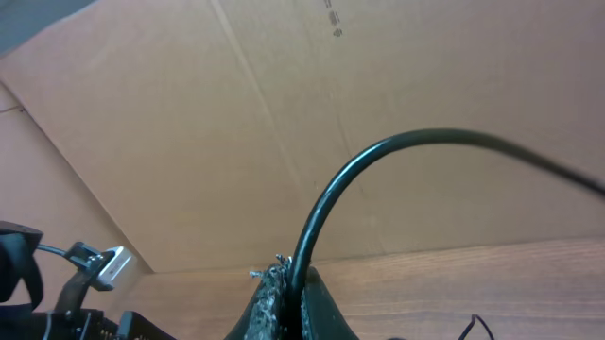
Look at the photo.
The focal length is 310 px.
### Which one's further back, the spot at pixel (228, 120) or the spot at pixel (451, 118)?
It's the spot at pixel (228, 120).

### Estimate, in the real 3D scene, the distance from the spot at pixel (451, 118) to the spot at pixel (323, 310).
Roughly 55.7 centimetres.

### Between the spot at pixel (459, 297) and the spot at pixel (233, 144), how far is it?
Best guess: 56.3 centimetres.

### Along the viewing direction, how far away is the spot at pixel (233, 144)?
About 69.9 centimetres.

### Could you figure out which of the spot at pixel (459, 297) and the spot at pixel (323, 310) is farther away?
The farther one is the spot at pixel (459, 297).

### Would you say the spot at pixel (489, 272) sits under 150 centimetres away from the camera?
Yes

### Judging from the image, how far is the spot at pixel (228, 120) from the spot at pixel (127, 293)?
Around 80.8 centimetres, point to point.

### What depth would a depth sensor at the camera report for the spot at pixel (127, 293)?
I'd say 106.5 centimetres.

